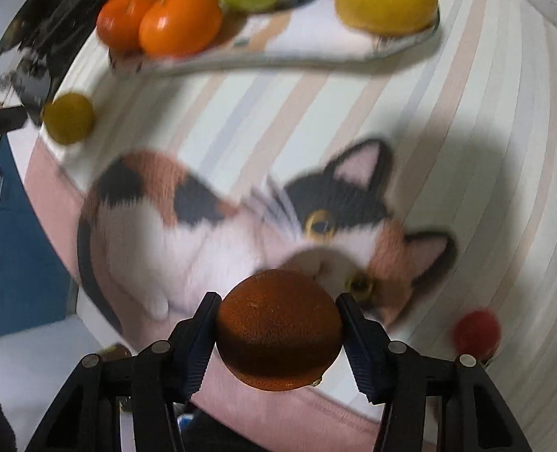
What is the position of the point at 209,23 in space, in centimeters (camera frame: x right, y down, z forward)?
(-4.5, -13.5, 12.4)

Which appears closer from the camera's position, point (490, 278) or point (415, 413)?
point (415, 413)

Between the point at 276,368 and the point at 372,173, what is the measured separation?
0.360 feet

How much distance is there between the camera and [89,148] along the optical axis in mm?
191

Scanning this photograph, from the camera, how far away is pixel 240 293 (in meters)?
0.097

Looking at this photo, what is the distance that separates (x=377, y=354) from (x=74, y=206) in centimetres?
27.6

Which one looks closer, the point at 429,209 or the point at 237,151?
the point at 429,209

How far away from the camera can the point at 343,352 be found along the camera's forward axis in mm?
134

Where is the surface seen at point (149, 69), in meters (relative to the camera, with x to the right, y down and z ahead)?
(-0.095, -0.118, 0.145)

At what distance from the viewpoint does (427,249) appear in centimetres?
12.4

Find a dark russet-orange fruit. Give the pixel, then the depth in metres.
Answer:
(277,329), 0.087 metres

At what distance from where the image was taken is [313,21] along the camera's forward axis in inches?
5.24

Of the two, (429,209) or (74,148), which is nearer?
(429,209)

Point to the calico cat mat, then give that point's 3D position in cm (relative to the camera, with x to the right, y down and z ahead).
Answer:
(238, 217), at (-2.4, -0.5, 15.1)

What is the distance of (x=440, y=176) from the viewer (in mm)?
123

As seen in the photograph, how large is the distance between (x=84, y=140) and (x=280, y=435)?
0.323 m

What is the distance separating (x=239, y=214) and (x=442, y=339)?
14.8 cm

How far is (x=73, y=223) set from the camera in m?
0.194

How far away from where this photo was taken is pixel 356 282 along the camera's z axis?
0.439 ft
